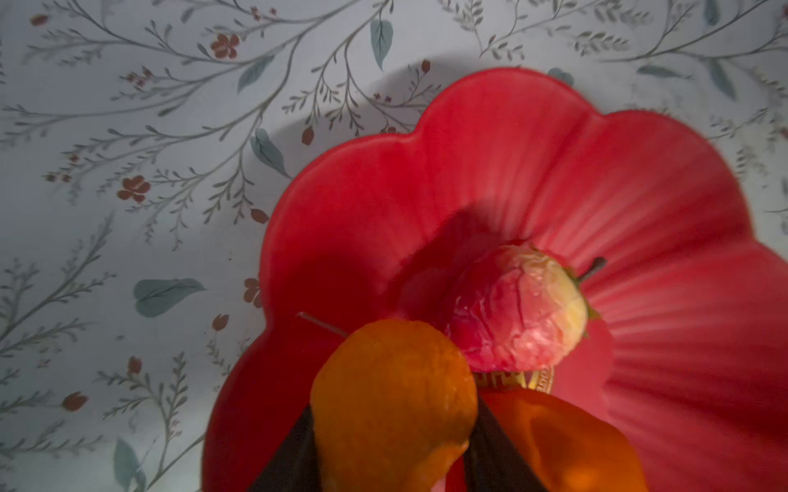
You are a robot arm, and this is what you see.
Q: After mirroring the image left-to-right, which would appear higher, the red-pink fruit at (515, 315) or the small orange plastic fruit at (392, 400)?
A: The red-pink fruit.
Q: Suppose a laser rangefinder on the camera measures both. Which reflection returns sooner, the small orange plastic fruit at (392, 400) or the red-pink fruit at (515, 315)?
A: The small orange plastic fruit.
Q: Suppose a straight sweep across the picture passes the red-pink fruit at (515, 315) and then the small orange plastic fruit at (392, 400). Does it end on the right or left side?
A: Left.
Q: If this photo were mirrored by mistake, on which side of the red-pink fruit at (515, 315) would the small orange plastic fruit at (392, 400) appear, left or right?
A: Right.
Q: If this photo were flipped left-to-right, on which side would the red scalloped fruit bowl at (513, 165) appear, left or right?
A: Left.
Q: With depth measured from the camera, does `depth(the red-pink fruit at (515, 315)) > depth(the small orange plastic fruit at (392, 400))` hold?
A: Yes.
